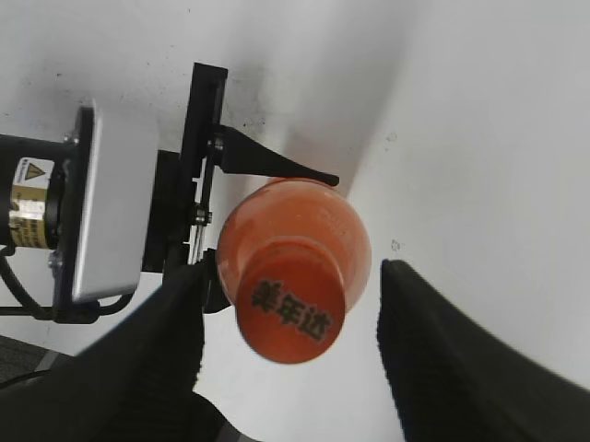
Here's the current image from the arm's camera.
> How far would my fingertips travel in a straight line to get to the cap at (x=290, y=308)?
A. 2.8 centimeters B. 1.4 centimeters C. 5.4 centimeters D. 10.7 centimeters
B
